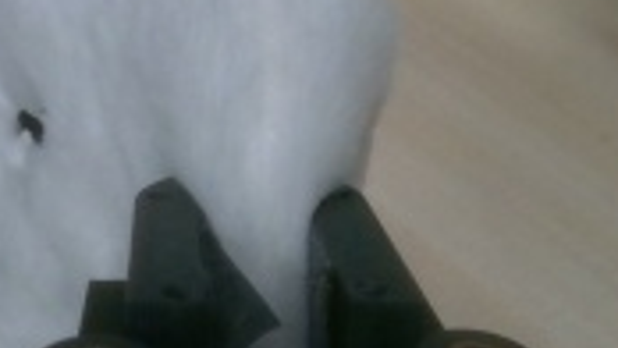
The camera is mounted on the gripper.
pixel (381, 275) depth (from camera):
8 centimetres
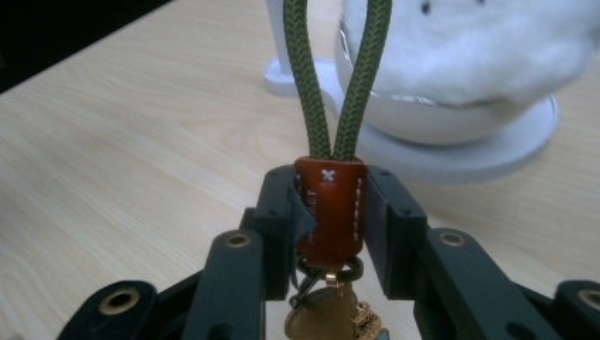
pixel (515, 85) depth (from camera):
13 centimetres
